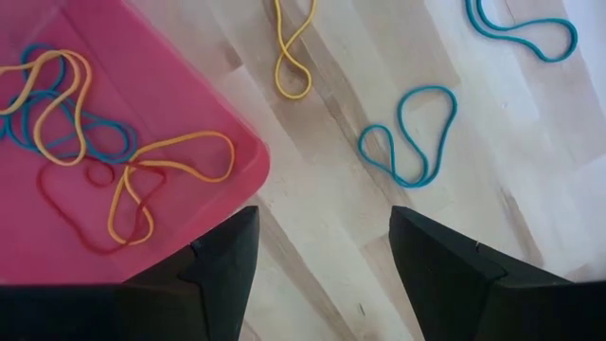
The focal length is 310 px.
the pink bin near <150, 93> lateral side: Left
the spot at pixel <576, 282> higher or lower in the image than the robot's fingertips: Lower
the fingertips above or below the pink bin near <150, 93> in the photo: Below
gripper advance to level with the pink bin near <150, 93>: 0.133 m
